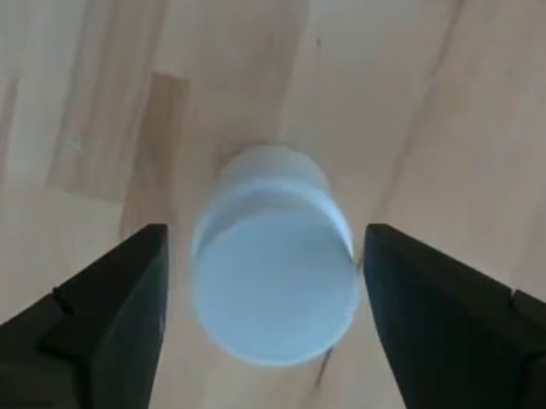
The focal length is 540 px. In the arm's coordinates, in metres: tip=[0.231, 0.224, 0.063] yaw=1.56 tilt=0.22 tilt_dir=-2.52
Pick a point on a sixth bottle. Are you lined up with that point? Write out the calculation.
Sixth bottle: pixel (272, 277)
Where the gripper would land: (277, 248)
Gap right in the image ≈ -0.002 m
Gap up in the image ≈ -0.006 m
Image right, in the arm's axes = (cos(yaw), sin(yaw)) = (cos(1.56), sin(1.56)) = (0.011, 1.000)
Image up, in the arm's axes = (-sin(yaw), cos(yaw)) = (-1.000, 0.011)
Move = gap right × image right + gap up × image up = -0.002 × (0.011, 1.000) + (-0.006) × (-1.000, 0.011) = (0.006, -0.002) m
New position = tip + move = (0.231, 0.224) + (0.006, -0.002) = (0.237, 0.222) m
Distance to move = √(0.006² + (-0.002)²) = 0.006 m
Lined up (within 0.02 m)? 0.006 < 0.02, so yes
